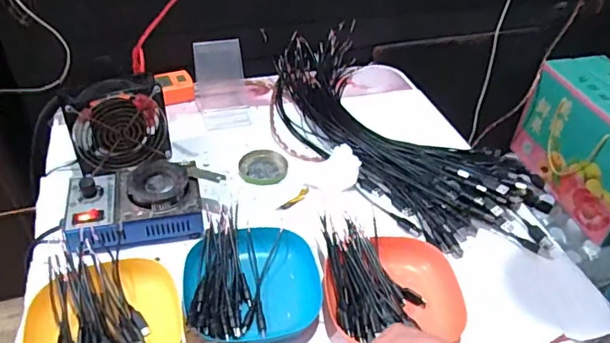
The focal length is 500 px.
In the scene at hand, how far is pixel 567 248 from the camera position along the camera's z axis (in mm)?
1015

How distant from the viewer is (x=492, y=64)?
40.27 inches

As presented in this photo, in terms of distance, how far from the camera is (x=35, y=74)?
2.523ft

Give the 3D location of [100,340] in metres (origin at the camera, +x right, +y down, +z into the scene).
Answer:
(-0.192, 0.159, 0.474)

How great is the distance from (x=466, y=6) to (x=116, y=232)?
2.331 feet

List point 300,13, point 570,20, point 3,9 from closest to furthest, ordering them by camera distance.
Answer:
point 3,9 → point 300,13 → point 570,20

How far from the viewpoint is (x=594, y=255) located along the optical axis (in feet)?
3.29

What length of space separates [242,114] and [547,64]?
676 millimetres

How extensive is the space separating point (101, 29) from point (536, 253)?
67.0cm

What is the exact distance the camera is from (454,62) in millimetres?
1012

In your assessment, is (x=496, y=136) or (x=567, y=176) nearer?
(x=567, y=176)

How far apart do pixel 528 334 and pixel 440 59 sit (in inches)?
24.54

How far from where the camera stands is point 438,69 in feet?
3.33

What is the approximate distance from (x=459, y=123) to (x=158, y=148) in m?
0.68

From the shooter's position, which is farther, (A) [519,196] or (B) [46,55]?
(B) [46,55]

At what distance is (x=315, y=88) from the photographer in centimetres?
83.2

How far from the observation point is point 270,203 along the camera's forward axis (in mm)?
654

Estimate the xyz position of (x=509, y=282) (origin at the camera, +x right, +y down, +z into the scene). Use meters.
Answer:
(0.234, 0.127, 0.577)

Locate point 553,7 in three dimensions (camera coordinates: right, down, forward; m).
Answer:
(0.477, -0.315, 0.968)

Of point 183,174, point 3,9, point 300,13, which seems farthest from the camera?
point 300,13

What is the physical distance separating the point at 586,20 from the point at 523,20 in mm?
167

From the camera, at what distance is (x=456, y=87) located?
40.96 inches

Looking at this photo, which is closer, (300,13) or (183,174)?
(183,174)
